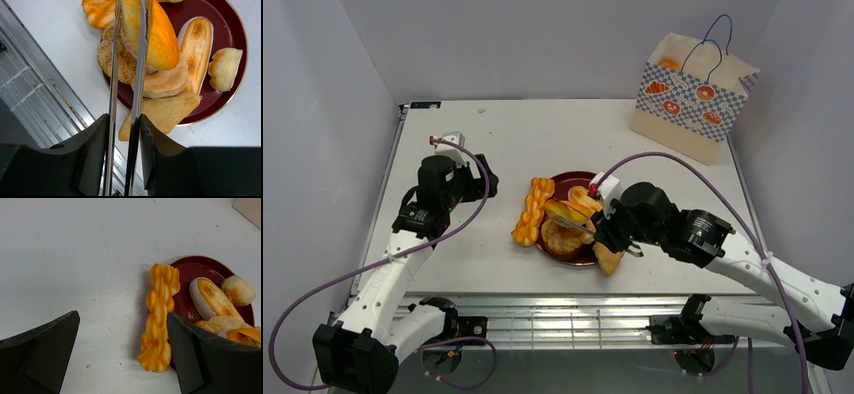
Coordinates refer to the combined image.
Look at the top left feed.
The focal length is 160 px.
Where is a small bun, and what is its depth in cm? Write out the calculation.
Pixel: (224, 67)
Edge pixels: (217, 90), (228, 48)
Size in pixels = sqrt((228 - 217)^2 + (90 - 48)^2) = 43 px
True size: about 7.9 cm
Depth = focal length * true size / size in pixels = 160 * 7.9 / 43 = 29.4 cm
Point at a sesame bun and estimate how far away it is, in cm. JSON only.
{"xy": [107, 57], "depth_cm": 26.5}
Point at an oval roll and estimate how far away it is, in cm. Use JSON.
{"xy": [198, 45], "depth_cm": 30.1}
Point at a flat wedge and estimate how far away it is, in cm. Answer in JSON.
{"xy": [169, 114], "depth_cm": 27.5}
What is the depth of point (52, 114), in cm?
36.0
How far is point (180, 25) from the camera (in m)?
0.346
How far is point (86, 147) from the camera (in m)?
0.075
